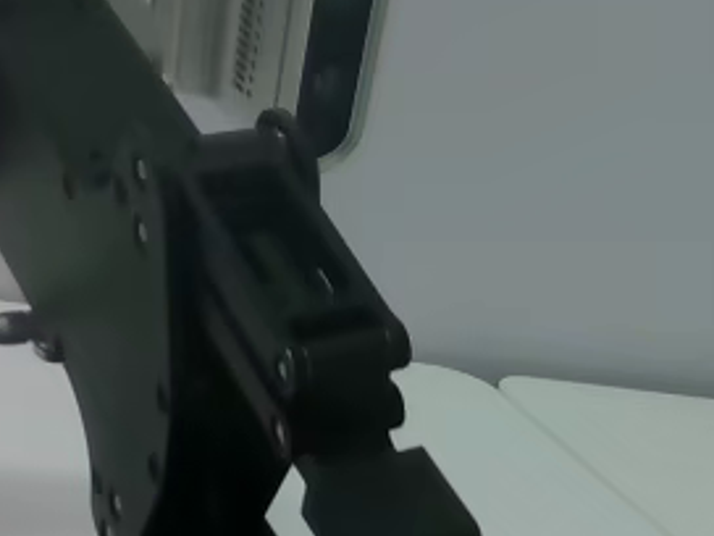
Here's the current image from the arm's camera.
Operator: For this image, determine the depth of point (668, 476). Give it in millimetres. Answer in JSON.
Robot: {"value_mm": 806}
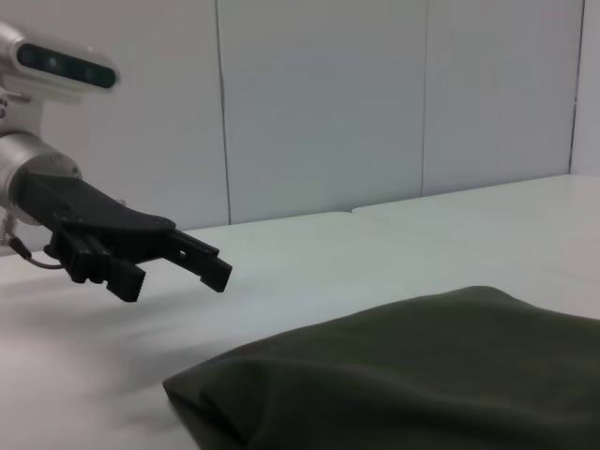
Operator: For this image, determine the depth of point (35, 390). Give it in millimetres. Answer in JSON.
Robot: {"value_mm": 409}
